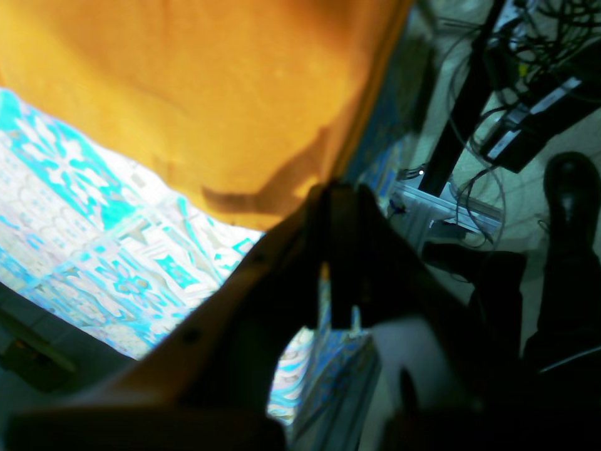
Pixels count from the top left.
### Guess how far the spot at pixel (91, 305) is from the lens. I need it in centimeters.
42.6 cm

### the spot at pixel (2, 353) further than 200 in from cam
no

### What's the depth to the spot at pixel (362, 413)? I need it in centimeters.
53.7 cm

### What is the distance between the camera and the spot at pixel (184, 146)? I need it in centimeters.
15.1 cm

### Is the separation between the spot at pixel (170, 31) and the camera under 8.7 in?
yes

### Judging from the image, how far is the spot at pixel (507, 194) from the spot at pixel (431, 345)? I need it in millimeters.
933 mm

